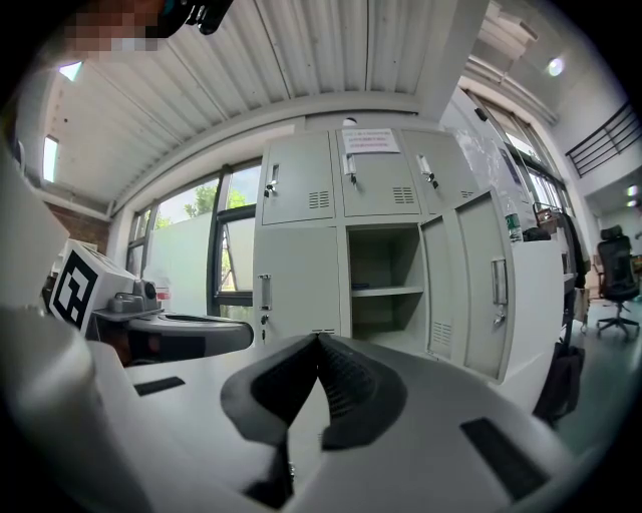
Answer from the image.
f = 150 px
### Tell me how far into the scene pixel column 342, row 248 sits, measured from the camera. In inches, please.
about 18.1 in

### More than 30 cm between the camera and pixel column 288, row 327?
yes

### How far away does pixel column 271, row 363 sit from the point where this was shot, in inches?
about 2.4 in

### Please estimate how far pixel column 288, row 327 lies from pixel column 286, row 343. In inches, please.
about 14.4 in

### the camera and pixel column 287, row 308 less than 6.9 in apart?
no

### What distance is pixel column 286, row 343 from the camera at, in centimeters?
about 9.2 cm

